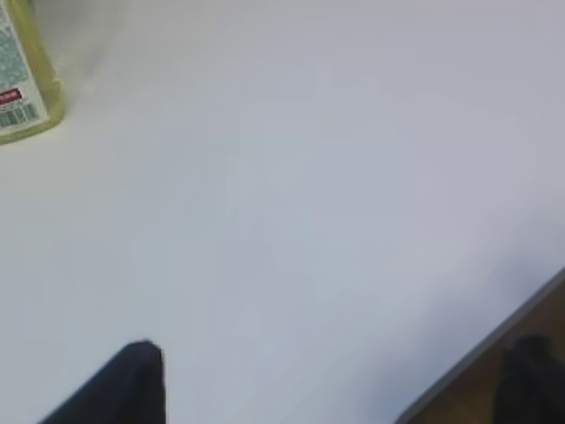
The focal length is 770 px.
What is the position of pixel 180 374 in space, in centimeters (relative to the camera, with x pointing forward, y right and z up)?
(38.8, -5.0, -8.1)

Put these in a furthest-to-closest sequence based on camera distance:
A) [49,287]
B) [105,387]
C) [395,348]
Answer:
1. [49,287]
2. [395,348]
3. [105,387]

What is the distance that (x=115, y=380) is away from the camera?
0.104m

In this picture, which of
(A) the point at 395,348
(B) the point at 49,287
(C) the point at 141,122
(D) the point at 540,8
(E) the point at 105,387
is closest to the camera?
(E) the point at 105,387

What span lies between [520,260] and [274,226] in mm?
137

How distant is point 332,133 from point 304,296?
0.391 feet

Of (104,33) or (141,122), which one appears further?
(104,33)

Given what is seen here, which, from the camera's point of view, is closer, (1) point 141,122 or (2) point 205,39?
(1) point 141,122

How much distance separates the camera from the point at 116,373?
10.7 centimetres

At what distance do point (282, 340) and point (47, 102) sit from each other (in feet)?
0.721

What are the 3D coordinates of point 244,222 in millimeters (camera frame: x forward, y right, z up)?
(442, -21, -6)

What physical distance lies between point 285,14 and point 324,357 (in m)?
0.276

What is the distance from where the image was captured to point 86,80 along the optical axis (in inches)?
20.85

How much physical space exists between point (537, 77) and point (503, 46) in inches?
1.43

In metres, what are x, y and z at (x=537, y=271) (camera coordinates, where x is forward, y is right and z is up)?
(0.408, 0.136, -0.032)

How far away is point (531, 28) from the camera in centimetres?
52.7

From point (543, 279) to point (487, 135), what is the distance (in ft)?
0.347

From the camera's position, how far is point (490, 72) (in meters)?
0.503

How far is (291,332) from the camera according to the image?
397 mm

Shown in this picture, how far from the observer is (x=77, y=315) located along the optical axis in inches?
16.28

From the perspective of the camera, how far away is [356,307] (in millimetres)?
403

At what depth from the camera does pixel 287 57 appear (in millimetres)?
528
